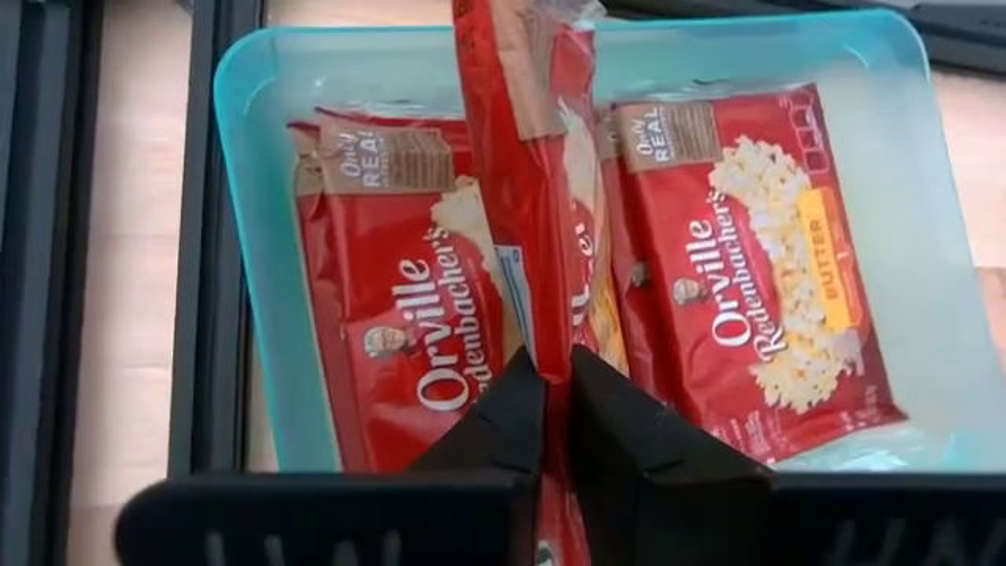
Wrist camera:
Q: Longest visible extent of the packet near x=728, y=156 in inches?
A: 5.8 inches.
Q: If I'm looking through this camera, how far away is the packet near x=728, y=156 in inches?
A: 8.2 inches.
